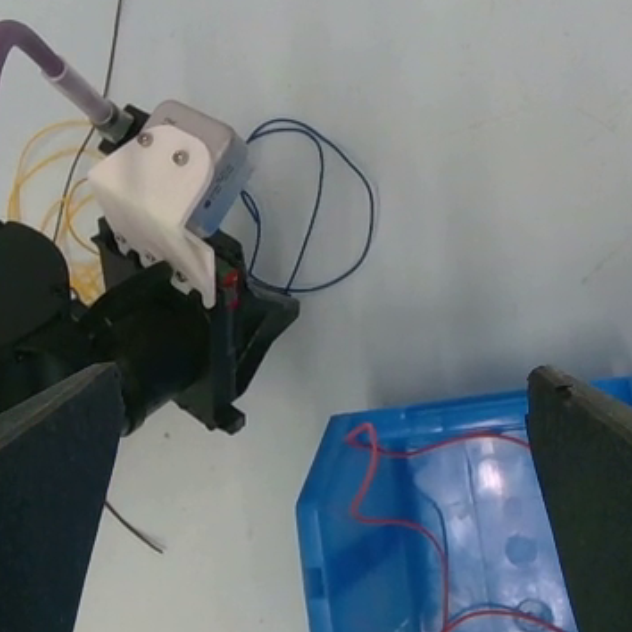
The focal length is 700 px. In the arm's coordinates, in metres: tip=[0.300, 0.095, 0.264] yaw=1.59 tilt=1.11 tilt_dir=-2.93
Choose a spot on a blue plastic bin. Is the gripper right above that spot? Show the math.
Blue plastic bin: at (374, 579)
Going straight down, the gripper lands at: (481, 404)
Error right in the image ~ -0.055 m
Error up in the image ~ -0.081 m
Image right, in the arm's axes = (cos(yaw), sin(yaw)) = (cos(1.59), sin(1.59)) = (-0.019, 1.000)
Image up, in the arm's axes = (-sin(yaw), cos(yaw)) = (-1.000, -0.019)
Move = error right * image right + error up * image up = -0.055 * (-0.019, 1.000) + (-0.081) * (-1.000, -0.019) = (0.082, -0.053) m
Goal = tip + move = (0.300, 0.095) + (0.082, -0.053) = (0.382, 0.042) m
Length of the move = sqrt(0.082**2 + (-0.053)**2) = 0.098 m
Lined up (within 0.02 m)? 0.098 >= 0.02, so no
